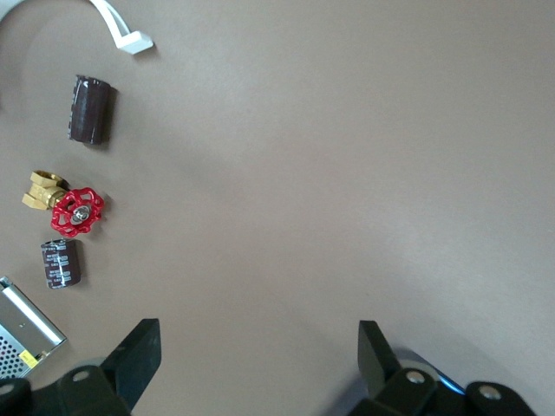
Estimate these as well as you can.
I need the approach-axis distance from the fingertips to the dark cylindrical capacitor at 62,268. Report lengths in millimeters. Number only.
172
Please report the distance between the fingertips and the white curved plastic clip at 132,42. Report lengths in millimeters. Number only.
290
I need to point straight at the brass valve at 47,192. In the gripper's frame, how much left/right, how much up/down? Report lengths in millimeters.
left 219 / up 66
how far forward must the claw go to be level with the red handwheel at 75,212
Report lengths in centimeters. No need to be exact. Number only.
16
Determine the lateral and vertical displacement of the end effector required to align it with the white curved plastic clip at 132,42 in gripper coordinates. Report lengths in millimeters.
left 127 / up 205
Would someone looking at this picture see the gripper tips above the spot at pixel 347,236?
no
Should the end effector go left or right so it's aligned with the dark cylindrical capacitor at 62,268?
left
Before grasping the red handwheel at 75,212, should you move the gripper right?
no
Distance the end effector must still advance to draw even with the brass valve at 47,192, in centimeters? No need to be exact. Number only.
17
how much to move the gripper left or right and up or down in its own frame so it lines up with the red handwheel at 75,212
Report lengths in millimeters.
left 183 / up 48
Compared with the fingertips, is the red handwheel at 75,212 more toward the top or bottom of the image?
top
